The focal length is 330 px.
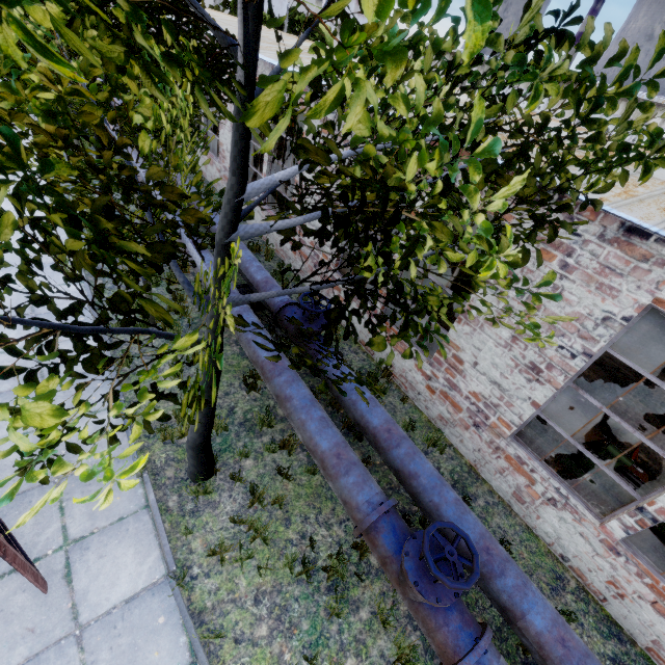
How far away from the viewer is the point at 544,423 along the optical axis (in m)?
7.62

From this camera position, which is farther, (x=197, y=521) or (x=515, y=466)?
(x=515, y=466)

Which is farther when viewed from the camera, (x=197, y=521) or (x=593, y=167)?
(x=197, y=521)

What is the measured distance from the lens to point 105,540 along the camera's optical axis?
4469 millimetres

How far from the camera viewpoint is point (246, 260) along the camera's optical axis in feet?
27.2

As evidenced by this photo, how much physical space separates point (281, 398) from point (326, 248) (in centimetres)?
498

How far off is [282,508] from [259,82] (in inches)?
215

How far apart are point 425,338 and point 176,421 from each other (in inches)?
186

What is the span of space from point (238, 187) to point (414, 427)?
6023 mm

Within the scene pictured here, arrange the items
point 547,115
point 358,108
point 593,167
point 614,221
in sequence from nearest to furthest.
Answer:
point 358,108 < point 547,115 < point 593,167 < point 614,221

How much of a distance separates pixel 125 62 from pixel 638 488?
8.45 m

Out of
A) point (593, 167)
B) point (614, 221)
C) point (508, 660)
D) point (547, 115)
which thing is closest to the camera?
point (547, 115)

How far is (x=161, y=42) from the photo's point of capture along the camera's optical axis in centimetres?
627

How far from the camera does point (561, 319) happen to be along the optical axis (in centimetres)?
218

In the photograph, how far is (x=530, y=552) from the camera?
19.1 ft

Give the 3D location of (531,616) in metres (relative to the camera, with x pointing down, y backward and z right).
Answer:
(3.39, -3.97, 2.38)

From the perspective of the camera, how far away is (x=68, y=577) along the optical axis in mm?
4141

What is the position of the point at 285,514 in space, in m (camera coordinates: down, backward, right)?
(2.91, -5.30, -0.75)

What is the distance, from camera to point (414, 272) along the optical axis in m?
2.51

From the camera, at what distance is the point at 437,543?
4.05 m

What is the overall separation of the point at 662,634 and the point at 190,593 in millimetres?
6764

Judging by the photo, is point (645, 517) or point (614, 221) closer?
point (614, 221)

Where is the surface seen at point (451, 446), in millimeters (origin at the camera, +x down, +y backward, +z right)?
(2441, -7133, 2552)
